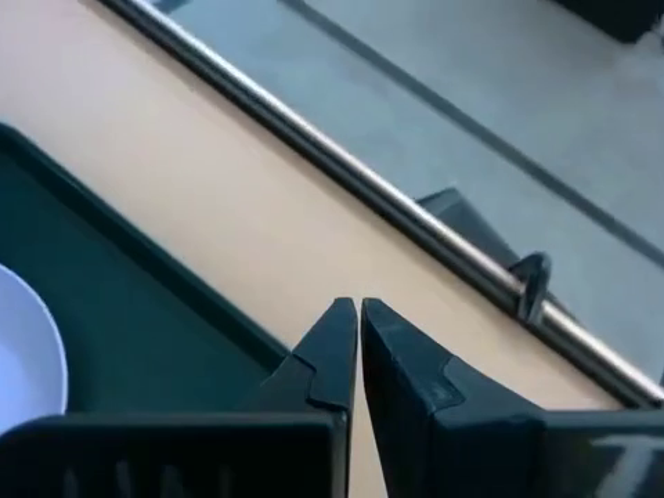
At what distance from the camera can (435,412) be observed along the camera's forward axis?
61 millimetres

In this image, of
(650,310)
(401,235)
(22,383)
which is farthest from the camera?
(650,310)

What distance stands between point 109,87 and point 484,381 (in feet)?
1.820

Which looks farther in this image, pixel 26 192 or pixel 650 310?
pixel 650 310

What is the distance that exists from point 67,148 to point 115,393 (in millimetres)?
264

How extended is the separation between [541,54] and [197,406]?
221.0cm

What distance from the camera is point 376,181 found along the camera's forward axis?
485 mm

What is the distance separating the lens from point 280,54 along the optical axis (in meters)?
1.711

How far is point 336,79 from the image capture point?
5.606 ft

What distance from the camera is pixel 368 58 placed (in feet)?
5.883

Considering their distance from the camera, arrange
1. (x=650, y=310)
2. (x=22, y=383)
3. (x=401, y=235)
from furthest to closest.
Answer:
(x=650, y=310)
(x=401, y=235)
(x=22, y=383)

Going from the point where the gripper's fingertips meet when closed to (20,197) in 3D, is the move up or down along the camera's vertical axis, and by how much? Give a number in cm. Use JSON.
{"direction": "up", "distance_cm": 6.8}

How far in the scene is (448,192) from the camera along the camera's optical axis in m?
0.958

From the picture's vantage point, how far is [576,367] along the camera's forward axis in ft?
1.474

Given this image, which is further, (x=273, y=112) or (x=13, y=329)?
(x=273, y=112)

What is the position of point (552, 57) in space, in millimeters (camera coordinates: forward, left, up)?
(2036, -997, 866)

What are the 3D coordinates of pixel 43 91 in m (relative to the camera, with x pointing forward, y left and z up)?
(0.485, 0.317, 0.173)

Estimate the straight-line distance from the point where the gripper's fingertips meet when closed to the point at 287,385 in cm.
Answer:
4.7

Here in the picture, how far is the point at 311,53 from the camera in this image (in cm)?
174.8

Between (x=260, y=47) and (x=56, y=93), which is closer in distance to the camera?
(x=56, y=93)

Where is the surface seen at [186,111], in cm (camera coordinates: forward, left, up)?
(51.0, 16.7, 15.7)

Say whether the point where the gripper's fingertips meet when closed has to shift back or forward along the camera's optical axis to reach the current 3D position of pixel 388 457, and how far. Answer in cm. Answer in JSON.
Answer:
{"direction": "back", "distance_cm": 2.6}

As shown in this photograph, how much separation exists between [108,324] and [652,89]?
2.514m

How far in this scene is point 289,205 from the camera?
19.01 inches

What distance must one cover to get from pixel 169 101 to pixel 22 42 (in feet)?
0.602

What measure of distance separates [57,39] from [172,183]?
0.792ft

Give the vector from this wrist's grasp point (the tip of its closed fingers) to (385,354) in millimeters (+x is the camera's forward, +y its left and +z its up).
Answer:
(-27, -1, 0)
